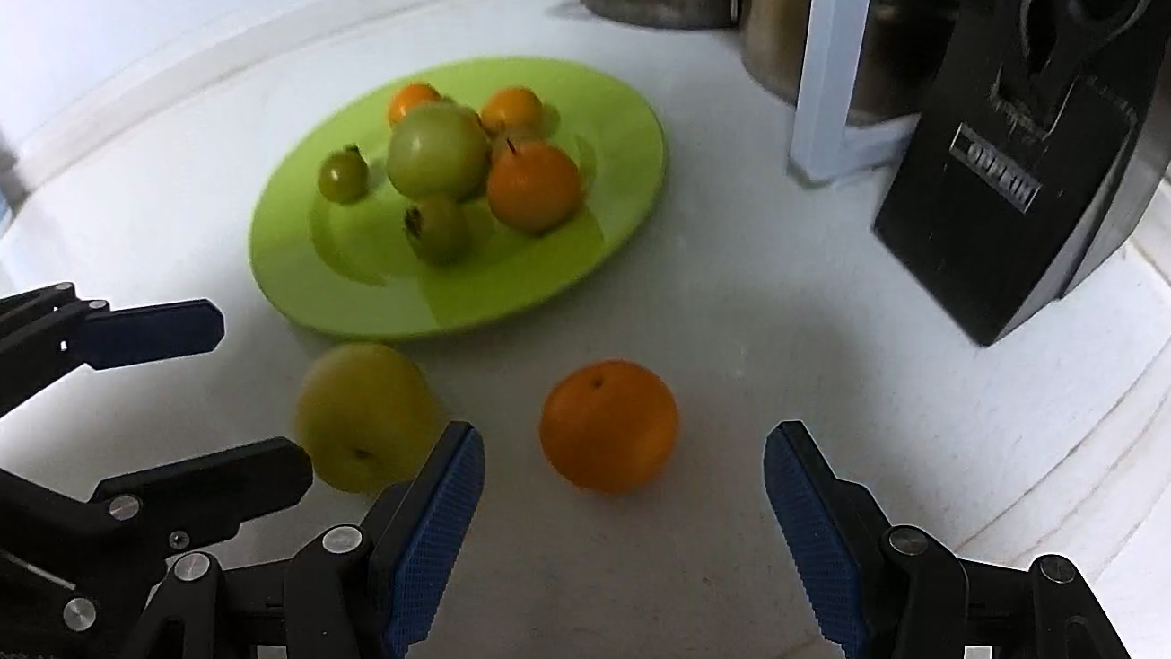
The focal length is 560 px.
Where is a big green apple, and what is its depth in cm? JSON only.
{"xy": [438, 153], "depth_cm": 23.5}
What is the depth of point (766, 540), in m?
0.158
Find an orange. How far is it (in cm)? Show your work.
Location: (608, 425)
Endpoints: (542, 411), (676, 442)
Span in pixels = sqrt((676 - 542)^2 + (442 - 411)^2) = 138 px
True span ≈ 4.1 cm
Depth = focal length * true span / span in pixels = 560 * 4.1 / 138 = 16.6 cm
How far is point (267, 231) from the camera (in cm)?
24.1
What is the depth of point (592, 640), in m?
0.140
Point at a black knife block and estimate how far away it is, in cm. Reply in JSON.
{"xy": [1039, 95], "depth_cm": 14.1}
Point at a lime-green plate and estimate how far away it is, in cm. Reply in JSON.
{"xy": [608, 212], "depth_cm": 23.6}
